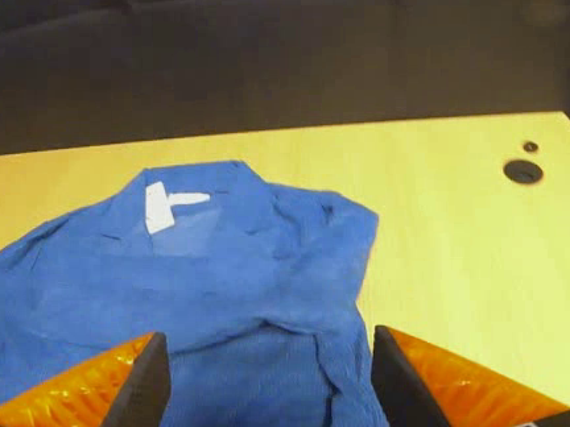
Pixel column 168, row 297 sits 40.7cm from the camera.
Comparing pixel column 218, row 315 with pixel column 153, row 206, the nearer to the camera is pixel column 218, row 315.
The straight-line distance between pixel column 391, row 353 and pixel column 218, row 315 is 27.1cm.
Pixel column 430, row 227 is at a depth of 45.3cm.
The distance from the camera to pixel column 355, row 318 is 36.7cm.
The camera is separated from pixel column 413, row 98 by 57.2cm.
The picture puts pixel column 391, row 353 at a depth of 13.3cm.
